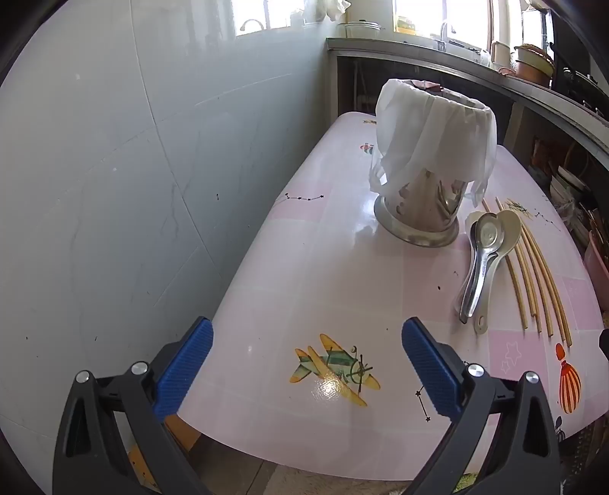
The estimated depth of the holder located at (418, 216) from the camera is 23 cm.
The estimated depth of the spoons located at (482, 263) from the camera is 20 cm.
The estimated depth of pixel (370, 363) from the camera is 17 cm.
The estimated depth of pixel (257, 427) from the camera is 14 cm.
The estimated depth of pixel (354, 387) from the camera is 15 cm.
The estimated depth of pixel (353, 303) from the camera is 20 cm.
